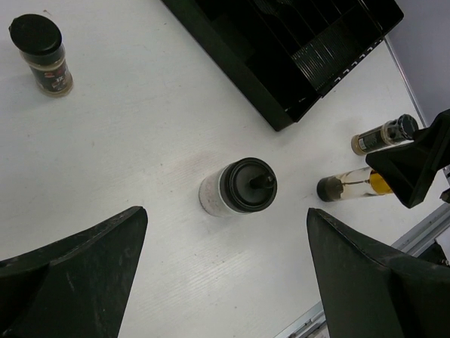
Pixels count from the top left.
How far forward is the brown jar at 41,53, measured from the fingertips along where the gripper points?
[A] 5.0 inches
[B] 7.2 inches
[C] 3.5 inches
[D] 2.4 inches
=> B
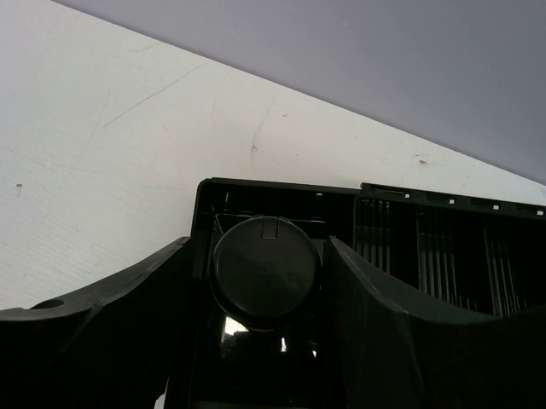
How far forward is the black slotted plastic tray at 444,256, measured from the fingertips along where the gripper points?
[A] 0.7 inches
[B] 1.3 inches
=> B
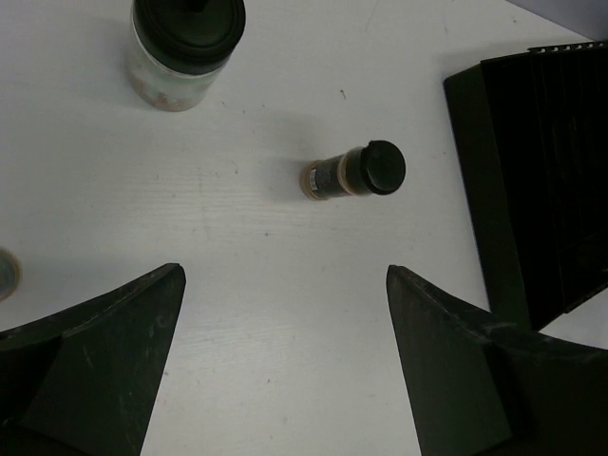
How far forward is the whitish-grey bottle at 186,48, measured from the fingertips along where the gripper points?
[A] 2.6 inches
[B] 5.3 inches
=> B
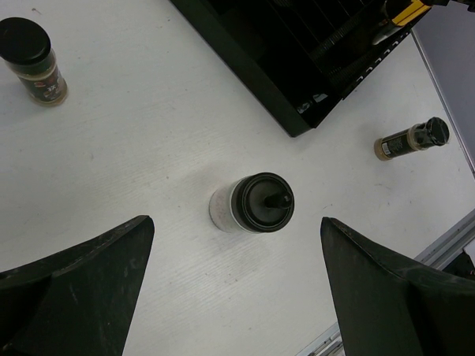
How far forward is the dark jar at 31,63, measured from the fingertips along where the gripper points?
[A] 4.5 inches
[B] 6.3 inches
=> B
